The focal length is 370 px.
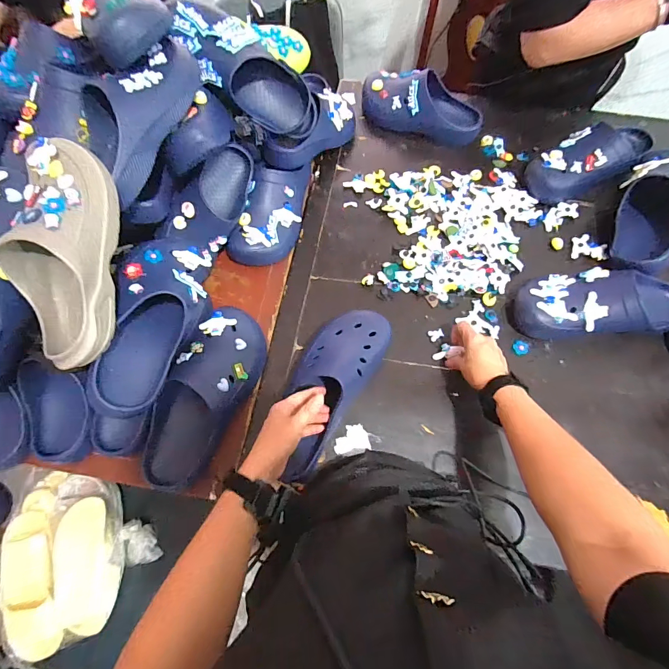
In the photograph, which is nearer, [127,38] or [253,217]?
[127,38]

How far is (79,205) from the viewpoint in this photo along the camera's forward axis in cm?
44.0

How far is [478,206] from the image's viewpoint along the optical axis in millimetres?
751

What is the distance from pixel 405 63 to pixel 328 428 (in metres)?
1.500

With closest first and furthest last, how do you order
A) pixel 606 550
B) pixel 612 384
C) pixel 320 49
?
pixel 606 550 < pixel 612 384 < pixel 320 49

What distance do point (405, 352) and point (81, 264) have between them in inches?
19.76

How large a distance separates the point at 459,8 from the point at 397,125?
0.728m

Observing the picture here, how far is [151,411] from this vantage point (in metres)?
0.573

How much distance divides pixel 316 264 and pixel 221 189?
22.0 centimetres

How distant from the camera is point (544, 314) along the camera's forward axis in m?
0.614

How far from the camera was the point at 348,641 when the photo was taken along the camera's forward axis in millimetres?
213

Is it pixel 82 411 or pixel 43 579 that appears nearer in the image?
pixel 82 411

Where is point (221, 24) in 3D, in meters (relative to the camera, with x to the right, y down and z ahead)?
(-0.187, -0.512, 0.606)

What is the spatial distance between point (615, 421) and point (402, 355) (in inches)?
14.47

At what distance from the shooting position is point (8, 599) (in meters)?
0.782

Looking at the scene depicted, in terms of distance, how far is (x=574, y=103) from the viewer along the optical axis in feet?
2.770

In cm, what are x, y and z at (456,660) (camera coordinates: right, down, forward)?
(6.8, 18.2, 20.4)

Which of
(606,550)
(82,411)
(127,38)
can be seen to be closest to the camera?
(606,550)

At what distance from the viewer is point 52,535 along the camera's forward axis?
81.0cm

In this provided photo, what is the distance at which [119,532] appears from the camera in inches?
33.77

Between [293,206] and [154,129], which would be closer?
[154,129]

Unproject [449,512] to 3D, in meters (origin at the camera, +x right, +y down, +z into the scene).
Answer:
(0.139, 0.215, 0.442)

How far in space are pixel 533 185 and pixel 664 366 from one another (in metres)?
0.416
